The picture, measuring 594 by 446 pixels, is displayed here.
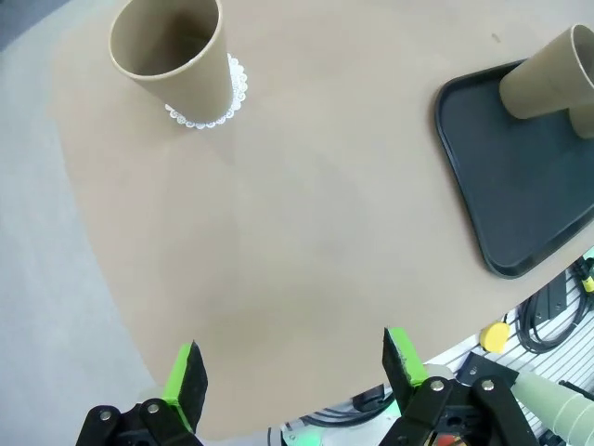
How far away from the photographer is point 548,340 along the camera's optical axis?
54.9 cm

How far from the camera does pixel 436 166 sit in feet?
1.21

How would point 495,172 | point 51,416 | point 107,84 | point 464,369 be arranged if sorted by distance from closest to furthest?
1. point 107,84
2. point 495,172
3. point 464,369
4. point 51,416

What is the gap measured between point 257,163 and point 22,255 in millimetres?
1464

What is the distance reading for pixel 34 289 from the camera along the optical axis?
117.2cm

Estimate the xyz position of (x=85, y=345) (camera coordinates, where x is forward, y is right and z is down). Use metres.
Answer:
(1.196, -0.910, 0.508)

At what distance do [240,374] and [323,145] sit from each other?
0.28 meters

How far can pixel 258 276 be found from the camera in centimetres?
36.2

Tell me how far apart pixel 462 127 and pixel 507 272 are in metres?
0.19

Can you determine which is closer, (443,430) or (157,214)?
(443,430)

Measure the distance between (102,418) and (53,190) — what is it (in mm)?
1484

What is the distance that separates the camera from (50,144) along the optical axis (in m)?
1.16

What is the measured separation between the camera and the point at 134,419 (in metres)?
0.09

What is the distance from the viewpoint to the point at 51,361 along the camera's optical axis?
46.62 inches

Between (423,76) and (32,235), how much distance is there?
5.138 ft

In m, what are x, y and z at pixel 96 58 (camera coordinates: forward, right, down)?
(0.339, -0.255, -0.216)

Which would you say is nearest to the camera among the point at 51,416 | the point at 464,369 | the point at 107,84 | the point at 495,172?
the point at 107,84

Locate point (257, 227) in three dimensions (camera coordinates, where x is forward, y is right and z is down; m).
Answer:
(0.359, -0.042, 0.000)

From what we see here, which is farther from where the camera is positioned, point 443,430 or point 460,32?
point 460,32

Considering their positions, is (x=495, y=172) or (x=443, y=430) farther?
(x=495, y=172)

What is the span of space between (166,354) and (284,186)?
0.24 m

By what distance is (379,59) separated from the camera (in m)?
0.36

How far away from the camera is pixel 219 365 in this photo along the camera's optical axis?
363 mm
